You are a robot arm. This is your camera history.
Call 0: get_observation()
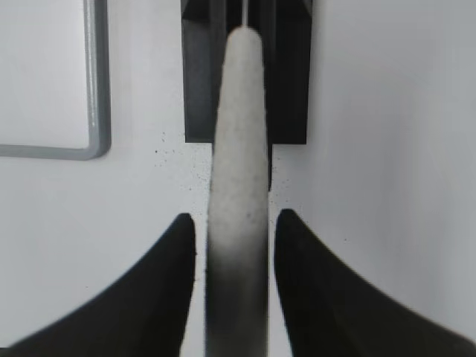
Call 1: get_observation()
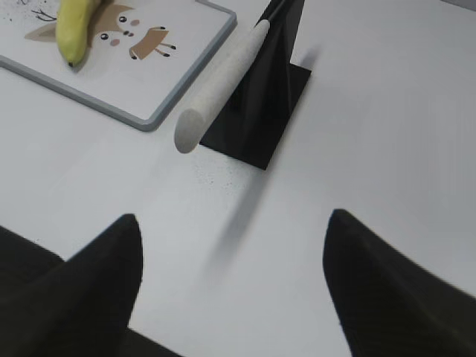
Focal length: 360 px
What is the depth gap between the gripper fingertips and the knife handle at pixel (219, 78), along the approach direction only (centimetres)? The knife handle at pixel (219, 78) is 15.0 cm ahead.
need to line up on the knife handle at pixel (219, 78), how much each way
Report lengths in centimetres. The move is 0.8 cm left and 2.4 cm up.
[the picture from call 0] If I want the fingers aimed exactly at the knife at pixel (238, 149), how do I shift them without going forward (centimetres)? Correction is 0.1 cm right and 3.7 cm up.
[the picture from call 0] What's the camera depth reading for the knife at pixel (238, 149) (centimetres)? Looks like 9.7 cm.
